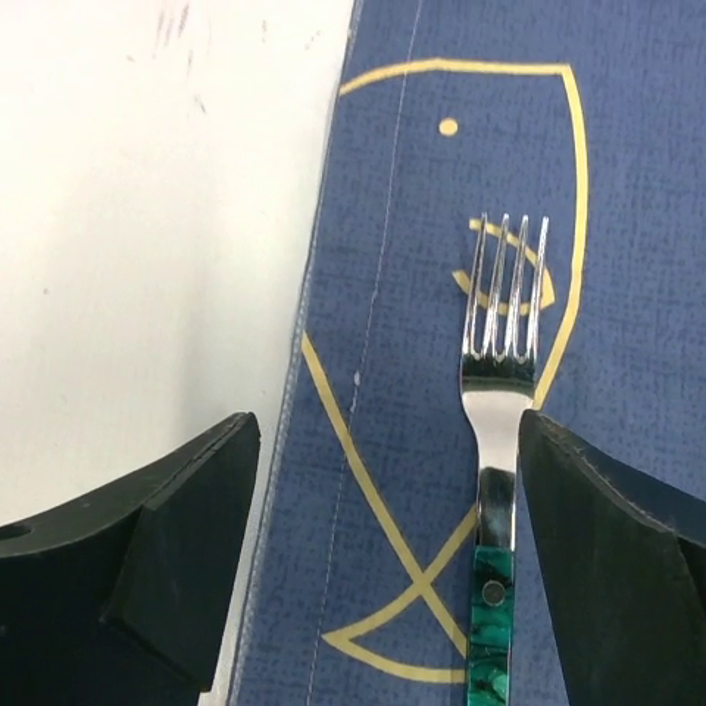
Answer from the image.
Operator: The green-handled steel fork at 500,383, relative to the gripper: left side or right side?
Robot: right
